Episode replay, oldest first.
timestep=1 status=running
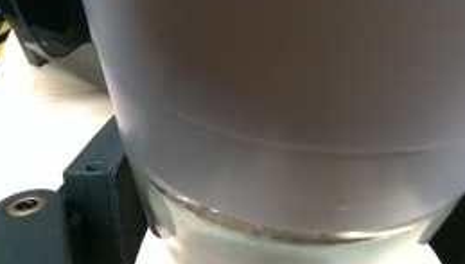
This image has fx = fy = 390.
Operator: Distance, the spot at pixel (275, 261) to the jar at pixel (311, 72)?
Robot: 3.9 cm
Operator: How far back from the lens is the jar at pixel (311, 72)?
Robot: 4.1 cm
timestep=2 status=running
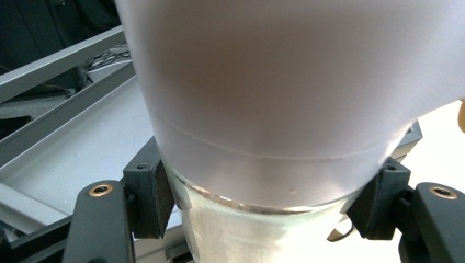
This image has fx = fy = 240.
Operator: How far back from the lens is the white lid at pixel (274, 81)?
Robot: 3.8 cm
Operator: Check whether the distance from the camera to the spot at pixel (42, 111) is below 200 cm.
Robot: yep
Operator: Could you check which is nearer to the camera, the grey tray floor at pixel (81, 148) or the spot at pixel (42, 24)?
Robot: the grey tray floor at pixel (81, 148)
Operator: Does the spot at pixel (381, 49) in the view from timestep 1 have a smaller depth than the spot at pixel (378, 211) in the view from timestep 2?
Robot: yep
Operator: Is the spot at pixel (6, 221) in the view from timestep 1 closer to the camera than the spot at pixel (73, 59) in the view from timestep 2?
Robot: yep
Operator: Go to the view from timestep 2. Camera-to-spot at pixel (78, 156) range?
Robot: 20.6 cm
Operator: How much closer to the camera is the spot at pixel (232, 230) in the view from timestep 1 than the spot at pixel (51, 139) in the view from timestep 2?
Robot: 15.3 cm
